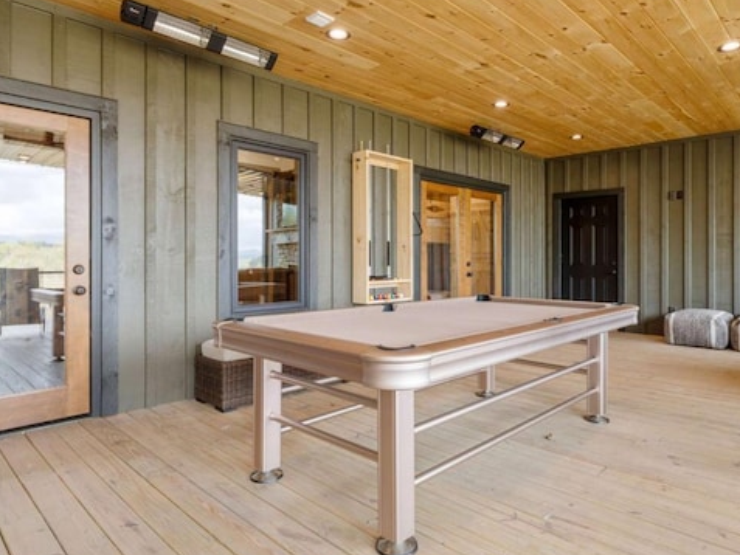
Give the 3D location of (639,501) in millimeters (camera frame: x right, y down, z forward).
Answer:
(1257, 1038, 2165)

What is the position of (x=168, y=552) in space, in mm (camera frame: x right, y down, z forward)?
(-766, 1056, 1949)

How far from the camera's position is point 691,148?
6.35 metres

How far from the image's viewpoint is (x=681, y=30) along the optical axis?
3.27 metres

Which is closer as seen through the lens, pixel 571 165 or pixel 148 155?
pixel 148 155

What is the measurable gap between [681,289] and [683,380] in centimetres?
287

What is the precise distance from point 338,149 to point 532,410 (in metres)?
3.12

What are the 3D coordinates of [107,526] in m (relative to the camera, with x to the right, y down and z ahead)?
(-1.10, 1.05, 2.16)

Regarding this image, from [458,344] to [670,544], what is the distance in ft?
3.81

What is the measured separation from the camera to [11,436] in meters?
3.23

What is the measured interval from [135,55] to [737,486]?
4.67m

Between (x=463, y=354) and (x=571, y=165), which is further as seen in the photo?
(x=571, y=165)

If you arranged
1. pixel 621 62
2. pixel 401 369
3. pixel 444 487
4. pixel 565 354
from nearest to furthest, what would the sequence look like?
pixel 401 369, pixel 444 487, pixel 621 62, pixel 565 354

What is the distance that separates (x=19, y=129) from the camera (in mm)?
3321

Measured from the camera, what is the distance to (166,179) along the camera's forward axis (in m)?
3.84

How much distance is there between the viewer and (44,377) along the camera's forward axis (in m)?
3.44

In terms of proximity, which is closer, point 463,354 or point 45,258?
point 463,354

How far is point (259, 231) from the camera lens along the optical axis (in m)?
4.45

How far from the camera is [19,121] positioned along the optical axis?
10.7 feet

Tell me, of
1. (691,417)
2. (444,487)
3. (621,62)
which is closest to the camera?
(444,487)

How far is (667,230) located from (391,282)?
4456 millimetres

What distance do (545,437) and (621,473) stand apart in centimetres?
56

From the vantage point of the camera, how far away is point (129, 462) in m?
2.79
